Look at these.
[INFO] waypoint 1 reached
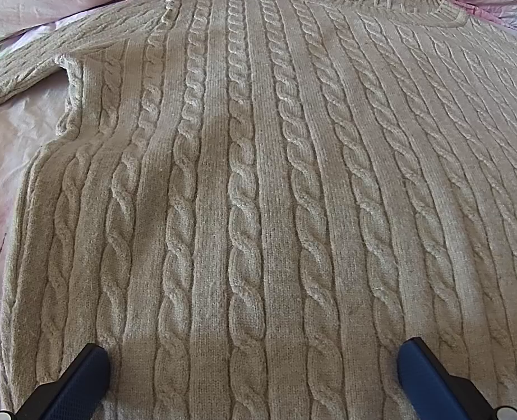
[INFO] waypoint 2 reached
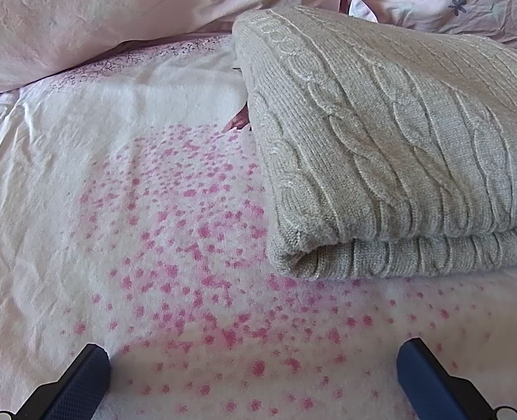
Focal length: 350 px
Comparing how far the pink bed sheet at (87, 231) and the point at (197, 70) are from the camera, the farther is the point at (197, 70).
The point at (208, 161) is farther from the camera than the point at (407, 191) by 6.6 centimetres.
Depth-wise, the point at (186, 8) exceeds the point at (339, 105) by 13.9 centimetres.
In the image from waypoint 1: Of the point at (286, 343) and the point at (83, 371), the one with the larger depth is the point at (286, 343).
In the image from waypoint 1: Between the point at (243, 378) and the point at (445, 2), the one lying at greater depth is the point at (445, 2).
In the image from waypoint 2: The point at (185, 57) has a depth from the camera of 25.9 centimetres.
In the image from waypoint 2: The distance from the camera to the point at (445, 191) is 11.2 centimetres.
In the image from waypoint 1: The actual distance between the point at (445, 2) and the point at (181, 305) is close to 40.9 centimetres.
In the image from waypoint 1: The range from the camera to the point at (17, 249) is 10.8 centimetres.
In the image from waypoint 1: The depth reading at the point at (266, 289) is 11.6 centimetres.
